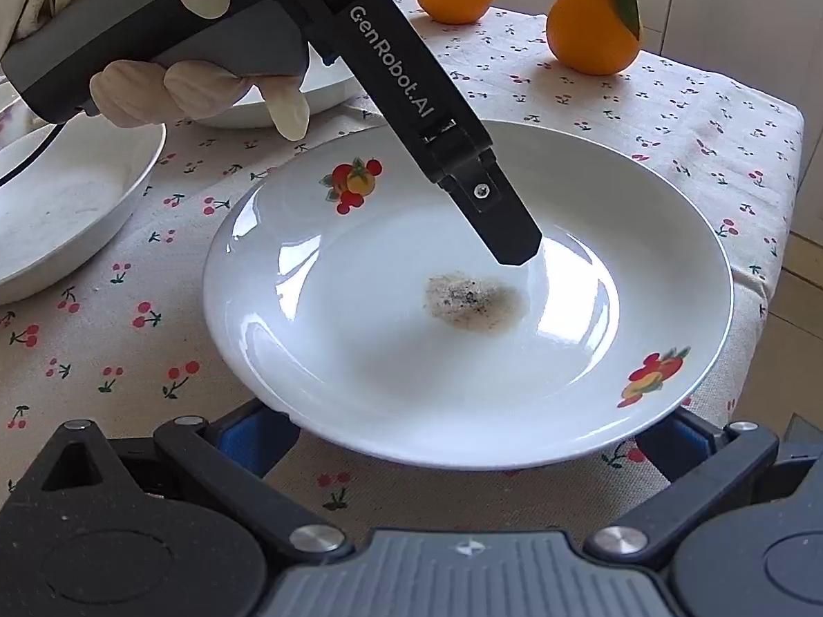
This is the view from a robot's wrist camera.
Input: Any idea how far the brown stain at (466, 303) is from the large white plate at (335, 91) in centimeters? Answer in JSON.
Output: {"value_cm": 19.2}
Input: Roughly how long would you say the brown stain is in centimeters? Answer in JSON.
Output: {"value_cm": 3.4}
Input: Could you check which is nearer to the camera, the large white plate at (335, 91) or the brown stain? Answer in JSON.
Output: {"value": "brown stain"}
